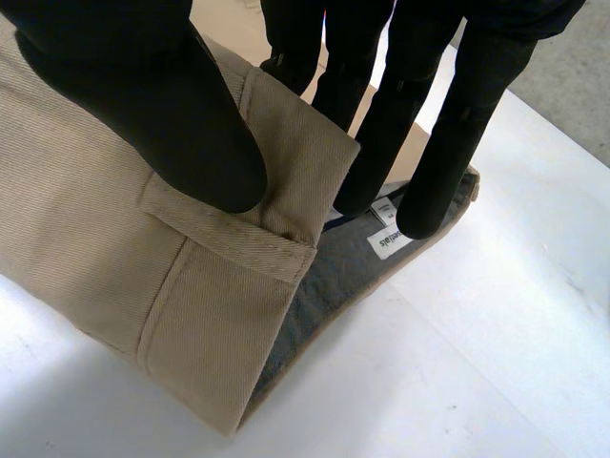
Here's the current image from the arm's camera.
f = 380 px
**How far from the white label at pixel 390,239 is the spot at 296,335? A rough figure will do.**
10 cm

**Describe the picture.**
Black gripper fingers are over a tan garment with a grey lining and white labels, lying on a white surface.

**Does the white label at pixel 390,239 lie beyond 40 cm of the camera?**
no

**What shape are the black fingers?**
They are long and narrow with rounded tips.

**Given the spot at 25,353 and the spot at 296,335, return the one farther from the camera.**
the spot at 296,335

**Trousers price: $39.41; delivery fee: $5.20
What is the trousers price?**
The trousers price is $39.41.

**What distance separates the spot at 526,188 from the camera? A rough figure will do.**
39 cm

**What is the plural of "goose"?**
The plural of "goose" is "geese".

